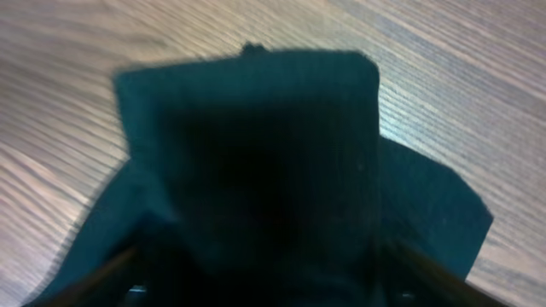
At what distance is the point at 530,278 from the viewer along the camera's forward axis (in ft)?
0.572

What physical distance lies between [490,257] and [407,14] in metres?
0.169

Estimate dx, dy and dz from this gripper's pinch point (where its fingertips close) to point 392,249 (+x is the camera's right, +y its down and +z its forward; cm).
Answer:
(3.8, -0.5, -1.0)

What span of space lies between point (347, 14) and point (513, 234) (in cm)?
18.1

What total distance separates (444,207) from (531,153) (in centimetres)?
7.0

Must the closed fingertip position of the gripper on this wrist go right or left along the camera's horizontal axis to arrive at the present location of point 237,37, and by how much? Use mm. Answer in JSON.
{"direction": "left", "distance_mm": 23}

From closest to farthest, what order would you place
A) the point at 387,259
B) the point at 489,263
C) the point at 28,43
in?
the point at 387,259, the point at 489,263, the point at 28,43

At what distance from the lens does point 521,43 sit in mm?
185

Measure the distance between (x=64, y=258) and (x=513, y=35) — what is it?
33.8cm

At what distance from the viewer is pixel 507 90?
0.183 m

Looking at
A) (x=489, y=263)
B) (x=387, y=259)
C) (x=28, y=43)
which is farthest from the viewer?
(x=28, y=43)

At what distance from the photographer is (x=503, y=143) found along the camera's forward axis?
0.181m

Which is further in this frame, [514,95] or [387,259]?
[514,95]

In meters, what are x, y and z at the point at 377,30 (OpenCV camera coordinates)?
(0.073, -0.084, 0.189)

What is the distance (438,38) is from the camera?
0.613ft

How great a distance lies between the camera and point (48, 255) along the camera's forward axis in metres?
0.185

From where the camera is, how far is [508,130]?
0.595 ft

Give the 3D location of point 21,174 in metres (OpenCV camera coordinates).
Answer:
(-0.172, 0.015, 0.189)

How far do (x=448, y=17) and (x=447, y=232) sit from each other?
144 millimetres

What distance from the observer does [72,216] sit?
18.6 cm

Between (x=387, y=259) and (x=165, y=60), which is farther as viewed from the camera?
(x=165, y=60)

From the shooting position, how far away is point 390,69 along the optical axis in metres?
0.187

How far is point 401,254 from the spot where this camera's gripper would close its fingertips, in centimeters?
4.1

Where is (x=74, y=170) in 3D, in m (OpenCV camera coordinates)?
(-0.135, 0.012, 0.188)

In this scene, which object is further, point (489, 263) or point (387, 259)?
point (489, 263)

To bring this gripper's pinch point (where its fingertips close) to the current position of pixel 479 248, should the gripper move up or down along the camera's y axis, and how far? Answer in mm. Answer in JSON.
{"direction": "down", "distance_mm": 27}

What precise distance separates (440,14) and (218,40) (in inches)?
6.05
